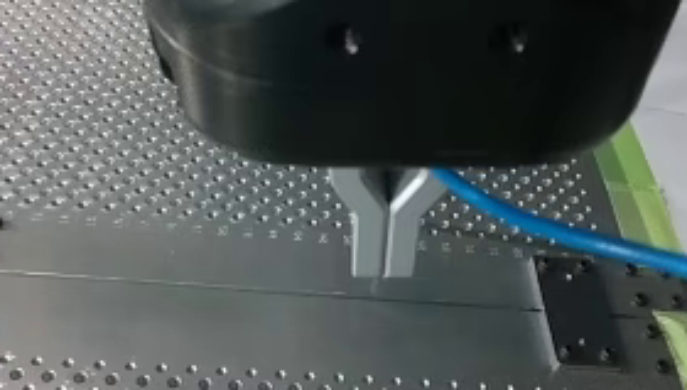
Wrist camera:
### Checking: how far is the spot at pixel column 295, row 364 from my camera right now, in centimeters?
~51 cm

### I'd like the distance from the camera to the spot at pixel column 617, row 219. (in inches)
~26 in

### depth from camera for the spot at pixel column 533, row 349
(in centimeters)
~55 cm

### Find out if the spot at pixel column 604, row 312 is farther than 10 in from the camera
yes

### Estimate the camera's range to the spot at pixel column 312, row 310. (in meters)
~0.54 m

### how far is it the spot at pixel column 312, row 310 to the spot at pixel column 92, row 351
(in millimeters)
~155 mm

